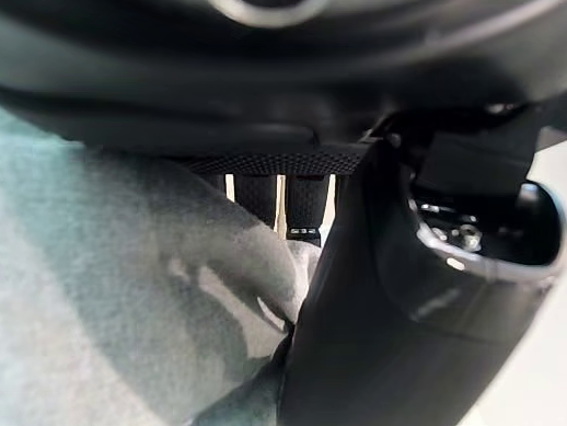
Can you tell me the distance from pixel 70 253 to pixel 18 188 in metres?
0.016

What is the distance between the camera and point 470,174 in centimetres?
6.3

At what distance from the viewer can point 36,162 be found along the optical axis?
0.068 m

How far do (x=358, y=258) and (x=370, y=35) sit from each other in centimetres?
4.0

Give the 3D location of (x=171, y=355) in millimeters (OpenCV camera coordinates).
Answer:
(-26, 32, 77)

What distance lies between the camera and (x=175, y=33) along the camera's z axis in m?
0.047

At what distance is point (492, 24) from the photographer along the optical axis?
0.045 m

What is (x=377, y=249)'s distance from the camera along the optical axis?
6.3 centimetres

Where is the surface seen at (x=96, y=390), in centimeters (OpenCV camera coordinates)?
(-3.7, 3.5, 6.8)

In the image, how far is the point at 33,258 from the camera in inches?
2.62

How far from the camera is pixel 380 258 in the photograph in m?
0.063

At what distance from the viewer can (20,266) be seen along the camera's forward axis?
0.065m

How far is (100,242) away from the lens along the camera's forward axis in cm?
7.2

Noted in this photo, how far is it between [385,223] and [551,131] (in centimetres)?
3.9

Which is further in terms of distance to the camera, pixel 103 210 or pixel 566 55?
pixel 103 210

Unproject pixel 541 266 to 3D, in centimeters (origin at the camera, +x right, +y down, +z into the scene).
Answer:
(4.5, 0.9, 5.7)

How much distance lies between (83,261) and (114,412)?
31mm

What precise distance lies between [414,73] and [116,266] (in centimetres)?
7.0

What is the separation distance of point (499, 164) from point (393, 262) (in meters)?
0.027
